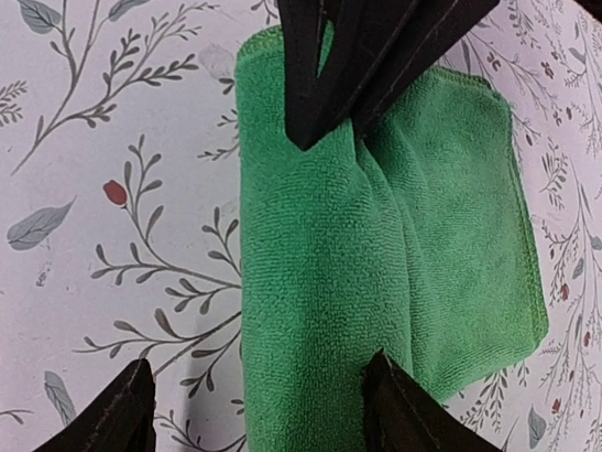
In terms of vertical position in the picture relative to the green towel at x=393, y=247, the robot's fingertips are further down.
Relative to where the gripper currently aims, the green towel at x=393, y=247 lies 4.1 centimetres to the right and 2.4 centimetres up.
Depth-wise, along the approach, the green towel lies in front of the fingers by 2.7 centimetres.
